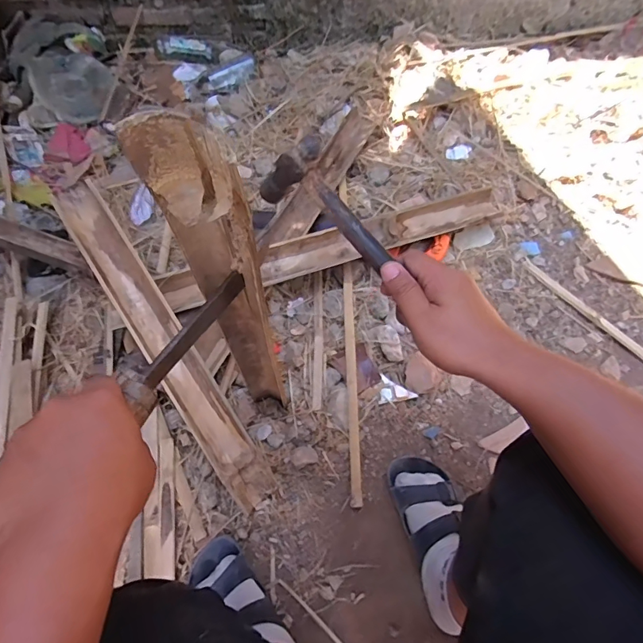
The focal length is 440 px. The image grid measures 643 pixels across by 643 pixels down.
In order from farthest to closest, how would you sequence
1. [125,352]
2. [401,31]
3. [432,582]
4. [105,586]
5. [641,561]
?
[401,31], [125,352], [432,582], [641,561], [105,586]

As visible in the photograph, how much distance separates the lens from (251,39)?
126.0 centimetres

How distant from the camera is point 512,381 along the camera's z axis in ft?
1.078

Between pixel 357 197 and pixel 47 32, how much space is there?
0.953m

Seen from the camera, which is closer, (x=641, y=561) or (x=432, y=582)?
(x=641, y=561)

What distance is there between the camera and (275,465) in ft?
2.504

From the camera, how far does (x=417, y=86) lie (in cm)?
114.7

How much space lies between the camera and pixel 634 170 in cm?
102.6

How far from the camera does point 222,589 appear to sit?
25.57 inches

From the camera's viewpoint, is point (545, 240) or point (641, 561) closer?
point (641, 561)

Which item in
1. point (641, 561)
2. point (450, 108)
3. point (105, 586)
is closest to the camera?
point (105, 586)

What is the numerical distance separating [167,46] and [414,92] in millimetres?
710

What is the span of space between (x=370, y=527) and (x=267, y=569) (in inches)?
7.09

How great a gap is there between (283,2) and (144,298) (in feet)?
3.109

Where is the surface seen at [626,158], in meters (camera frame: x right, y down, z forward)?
(0.721, -0.385, 1.040)

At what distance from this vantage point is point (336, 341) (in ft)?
2.849

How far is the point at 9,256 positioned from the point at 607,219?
132.5 cm

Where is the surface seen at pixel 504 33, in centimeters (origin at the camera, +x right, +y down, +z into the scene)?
(55.0, -86.5, 131.8)

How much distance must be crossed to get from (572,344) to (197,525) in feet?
2.555

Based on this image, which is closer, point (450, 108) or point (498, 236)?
point (498, 236)

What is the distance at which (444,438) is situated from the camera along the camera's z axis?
792 mm

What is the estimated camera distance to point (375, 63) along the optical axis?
46.87 inches

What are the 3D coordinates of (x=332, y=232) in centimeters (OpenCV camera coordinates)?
(2.3, -18.0, 88.6)
